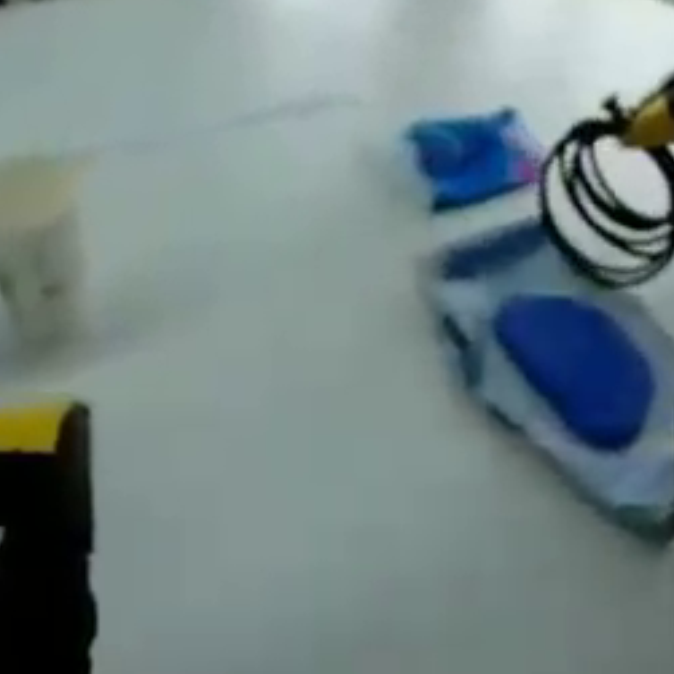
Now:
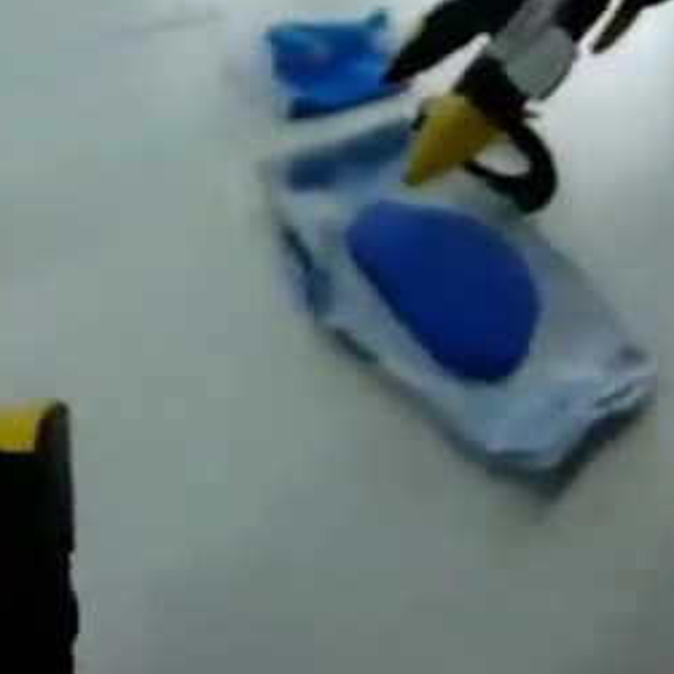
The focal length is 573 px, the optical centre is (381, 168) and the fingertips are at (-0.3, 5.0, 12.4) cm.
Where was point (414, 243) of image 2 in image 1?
[552, 329]
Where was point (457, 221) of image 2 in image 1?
[586, 310]
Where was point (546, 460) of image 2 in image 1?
[659, 515]
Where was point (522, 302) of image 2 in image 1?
[640, 380]
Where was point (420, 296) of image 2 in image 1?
[557, 376]
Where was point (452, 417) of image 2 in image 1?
[583, 480]
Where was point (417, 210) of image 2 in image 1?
[551, 300]
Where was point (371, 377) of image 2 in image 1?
[517, 445]
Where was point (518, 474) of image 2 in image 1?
[636, 528]
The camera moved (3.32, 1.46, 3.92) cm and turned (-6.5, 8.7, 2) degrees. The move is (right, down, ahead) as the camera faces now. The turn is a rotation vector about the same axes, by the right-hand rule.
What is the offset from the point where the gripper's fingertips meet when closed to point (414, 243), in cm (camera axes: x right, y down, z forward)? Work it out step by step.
Match in image 1: (552, 329)
Lens distortion: too large to triangulate
Estimated depth ≈ 28.0 cm
Right of the camera = (x - centre x) × depth / focal length = (414 - 381) × 28.0 / 573 = 1.6 cm
Down from the camera = (y - centre y) × depth / focal length = (243 - 168) × 28.0 / 573 = 3.7 cm
From the fingertips = (right, down, depth) - fingertips = (1.6, 3.7, 28.0) - (-0.3, 5.0, 12.4) = (1.9, -1.3, 15.6) cm
Would closing now pinch that exact spot? no
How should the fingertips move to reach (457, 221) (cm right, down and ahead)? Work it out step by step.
Match in image 1: (586, 310)
Lens distortion: too large to triangulate
Estimated depth ≈ 29.8 cm
Right of the camera = (x - centre x) × depth / focal length = (457 - 381) × 29.8 / 573 = 4.0 cm
Down from the camera = (y - centre y) × depth / focal length = (221 - 168) × 29.8 / 573 = 2.8 cm
From the fingertips = (right, down, depth) - fingertips = (4.0, 2.8, 29.8) - (-0.3, 5.0, 12.4) = (4.3, -2.2, 17.4) cm
Would closing now pinch that exact spot? no
